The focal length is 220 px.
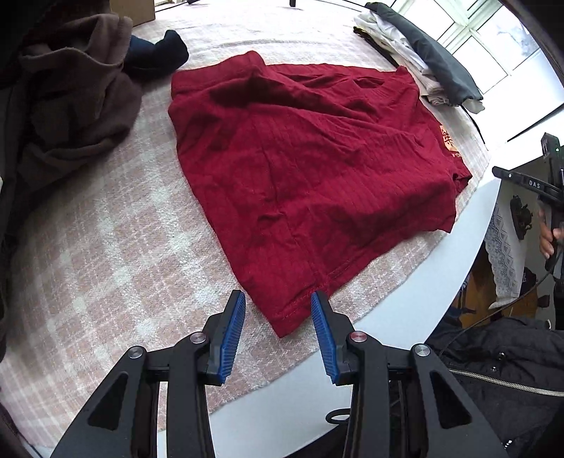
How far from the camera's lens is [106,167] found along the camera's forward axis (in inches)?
4.76

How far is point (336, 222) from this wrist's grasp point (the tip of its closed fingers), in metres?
0.062

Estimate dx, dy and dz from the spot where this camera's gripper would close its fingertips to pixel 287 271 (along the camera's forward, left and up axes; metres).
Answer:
(0.003, -0.005, 0.014)

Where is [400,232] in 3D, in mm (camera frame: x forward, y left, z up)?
(167, -106, 5)

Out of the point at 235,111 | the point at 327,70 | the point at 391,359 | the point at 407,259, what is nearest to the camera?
the point at 391,359

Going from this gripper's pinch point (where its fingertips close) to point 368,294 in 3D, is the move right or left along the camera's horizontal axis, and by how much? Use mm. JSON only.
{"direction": "right", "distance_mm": 68}

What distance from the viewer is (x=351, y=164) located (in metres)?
0.160

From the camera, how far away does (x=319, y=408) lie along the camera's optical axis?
0.121 m

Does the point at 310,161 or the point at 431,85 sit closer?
the point at 310,161

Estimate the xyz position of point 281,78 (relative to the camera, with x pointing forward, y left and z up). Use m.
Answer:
(0.153, -0.001, 0.142)

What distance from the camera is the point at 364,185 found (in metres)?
0.153

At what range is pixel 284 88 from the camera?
0.486 feet

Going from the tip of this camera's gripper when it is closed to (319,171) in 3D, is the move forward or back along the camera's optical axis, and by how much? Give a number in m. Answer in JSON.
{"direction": "forward", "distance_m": 0.023}

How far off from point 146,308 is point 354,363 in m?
0.120

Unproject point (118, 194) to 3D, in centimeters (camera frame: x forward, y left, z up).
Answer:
(12.0, 11.6, 3.1)

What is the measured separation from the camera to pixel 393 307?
155 millimetres

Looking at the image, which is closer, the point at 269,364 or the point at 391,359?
the point at 391,359

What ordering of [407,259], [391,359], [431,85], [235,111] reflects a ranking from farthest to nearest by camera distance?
[431,85]
[407,259]
[235,111]
[391,359]

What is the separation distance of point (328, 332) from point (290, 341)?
0.186ft

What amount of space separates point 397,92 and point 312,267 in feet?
0.928

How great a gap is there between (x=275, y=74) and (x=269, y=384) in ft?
0.807

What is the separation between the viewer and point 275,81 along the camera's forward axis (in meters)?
0.143

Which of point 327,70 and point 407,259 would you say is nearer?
point 407,259

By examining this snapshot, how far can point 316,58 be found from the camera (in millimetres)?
211

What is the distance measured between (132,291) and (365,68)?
0.392 meters

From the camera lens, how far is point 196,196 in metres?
0.135

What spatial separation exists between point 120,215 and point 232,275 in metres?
0.090
